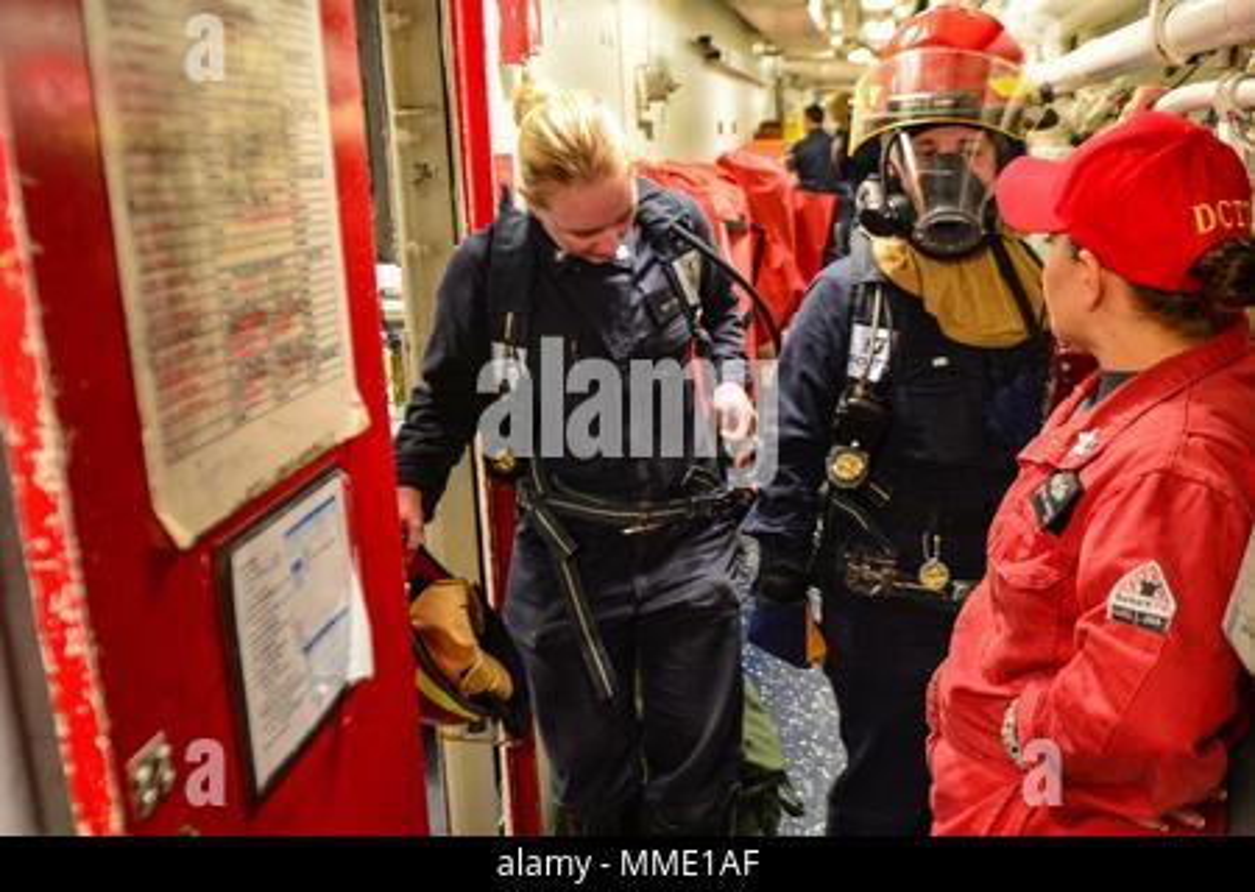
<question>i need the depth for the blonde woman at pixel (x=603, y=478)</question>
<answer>219.6 cm</answer>
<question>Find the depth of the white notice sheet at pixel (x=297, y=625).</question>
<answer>143.4 cm</answer>
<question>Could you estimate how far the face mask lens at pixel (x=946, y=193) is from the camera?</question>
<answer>202.9 cm</answer>
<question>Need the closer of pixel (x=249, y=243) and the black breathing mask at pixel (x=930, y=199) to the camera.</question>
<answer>pixel (x=249, y=243)</answer>
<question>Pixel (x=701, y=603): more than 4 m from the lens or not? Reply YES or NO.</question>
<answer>NO</answer>
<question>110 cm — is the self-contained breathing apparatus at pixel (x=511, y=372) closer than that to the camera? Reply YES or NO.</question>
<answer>NO</answer>
